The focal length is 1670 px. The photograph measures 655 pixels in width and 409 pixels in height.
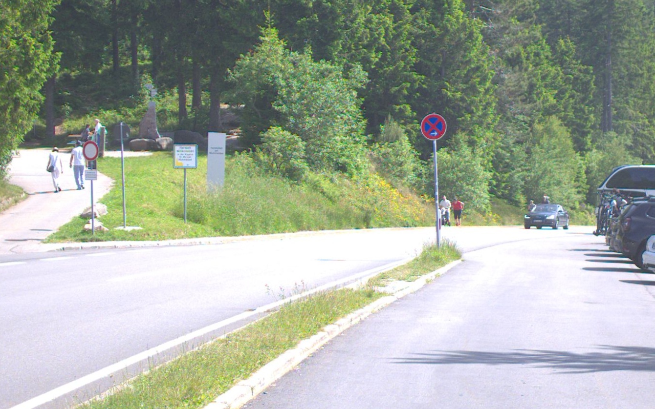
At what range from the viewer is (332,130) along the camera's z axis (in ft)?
261

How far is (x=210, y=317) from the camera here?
64.0 ft

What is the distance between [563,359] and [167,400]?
5645 millimetres

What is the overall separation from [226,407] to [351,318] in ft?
24.7

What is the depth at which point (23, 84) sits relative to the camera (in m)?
47.7

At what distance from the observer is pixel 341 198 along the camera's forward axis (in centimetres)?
7684

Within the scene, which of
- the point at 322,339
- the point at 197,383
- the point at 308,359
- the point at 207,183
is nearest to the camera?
the point at 197,383

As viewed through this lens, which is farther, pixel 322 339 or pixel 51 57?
pixel 51 57

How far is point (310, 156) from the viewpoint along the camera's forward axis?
75.9 m

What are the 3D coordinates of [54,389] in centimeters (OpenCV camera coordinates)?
(-202, 137, 1247)

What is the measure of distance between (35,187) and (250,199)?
795 cm

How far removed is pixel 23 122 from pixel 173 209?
6.07m

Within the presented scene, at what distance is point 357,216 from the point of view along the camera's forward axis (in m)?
75.1

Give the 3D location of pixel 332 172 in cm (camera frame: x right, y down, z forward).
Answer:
(22, -154, 7997)

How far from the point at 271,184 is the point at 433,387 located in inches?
2218

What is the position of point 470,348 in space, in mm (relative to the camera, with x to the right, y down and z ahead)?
(1428, 1422, 16616)

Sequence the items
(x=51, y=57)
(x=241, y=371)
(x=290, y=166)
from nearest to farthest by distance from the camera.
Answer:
(x=241, y=371), (x=51, y=57), (x=290, y=166)

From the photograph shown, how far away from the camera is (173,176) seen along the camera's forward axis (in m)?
66.9

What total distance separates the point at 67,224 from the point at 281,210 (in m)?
15.0

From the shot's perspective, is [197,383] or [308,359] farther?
[308,359]

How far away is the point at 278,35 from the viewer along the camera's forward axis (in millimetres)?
79030

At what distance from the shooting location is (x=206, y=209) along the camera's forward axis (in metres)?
59.0

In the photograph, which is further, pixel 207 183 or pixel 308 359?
pixel 207 183
